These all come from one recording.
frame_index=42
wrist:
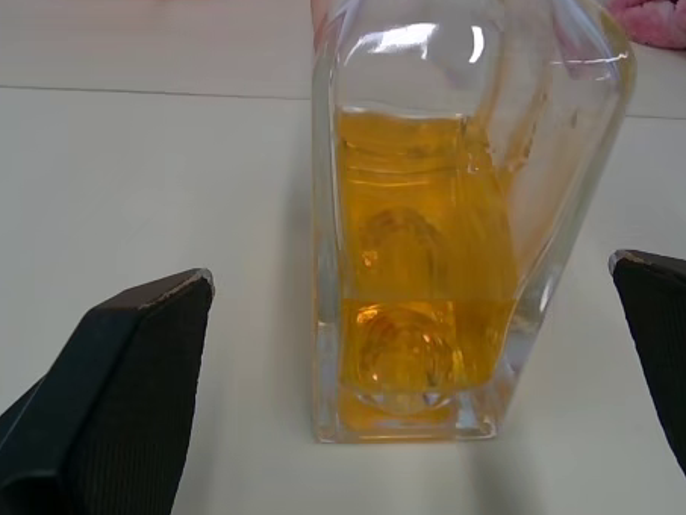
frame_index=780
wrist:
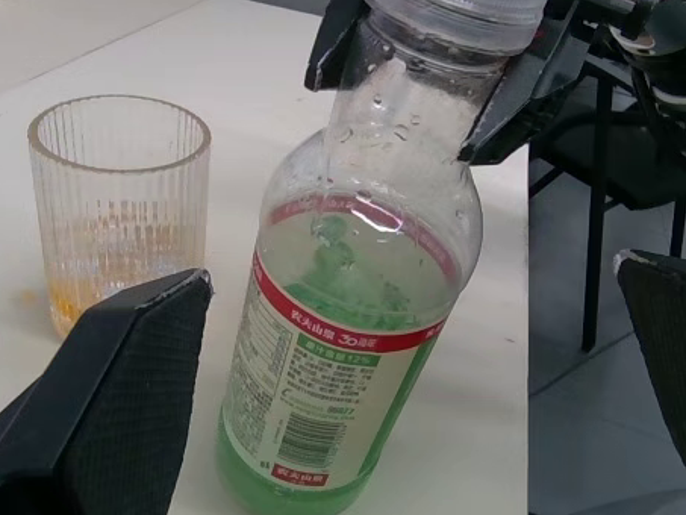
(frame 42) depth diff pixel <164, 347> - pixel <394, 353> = -6.6 centimetres
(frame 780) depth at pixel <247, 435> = 20.1 centimetres
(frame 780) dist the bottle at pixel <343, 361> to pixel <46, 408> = 11.0 centimetres
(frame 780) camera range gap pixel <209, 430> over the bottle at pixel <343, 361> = 8.2 centimetres
